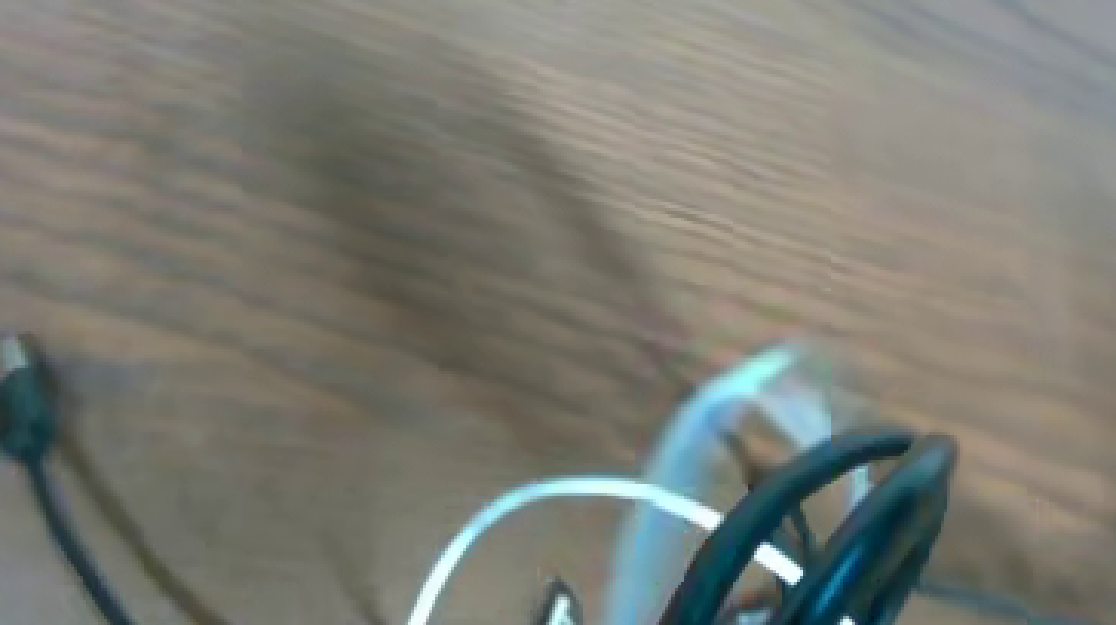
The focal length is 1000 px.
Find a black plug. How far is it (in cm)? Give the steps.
Location: (16, 402)
Edge pixels: (6, 339), (31, 465)
Apparent span = √((31 - 6)² + (465 - 339)²) = 128 px
Actual span ≈ 3.3 cm
Distance = focal length × actual span / apparent span = 1000 × 3.3 / 128 = 25.8 cm
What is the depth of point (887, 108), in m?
0.398
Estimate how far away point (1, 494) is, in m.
0.243
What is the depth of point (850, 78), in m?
0.393
